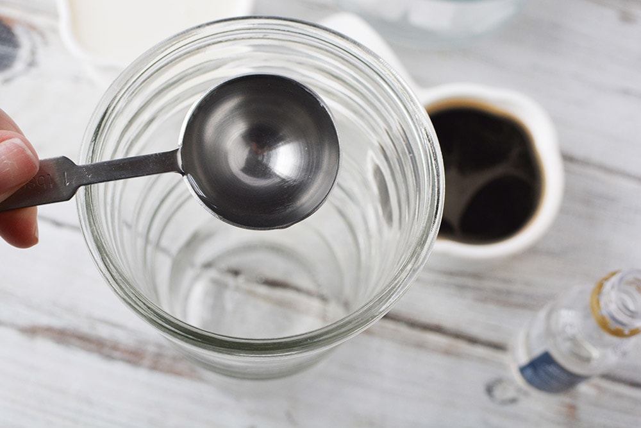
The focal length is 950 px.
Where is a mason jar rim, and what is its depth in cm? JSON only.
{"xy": [315, 335], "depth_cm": 24.0}
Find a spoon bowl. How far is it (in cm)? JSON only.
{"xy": [261, 151], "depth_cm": 26.5}
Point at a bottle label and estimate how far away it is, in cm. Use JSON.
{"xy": [549, 374], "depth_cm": 32.8}
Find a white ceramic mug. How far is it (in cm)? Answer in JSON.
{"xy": [498, 104], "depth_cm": 34.6}
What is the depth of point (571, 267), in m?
0.358
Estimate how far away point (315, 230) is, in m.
0.329
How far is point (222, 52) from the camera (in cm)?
27.4
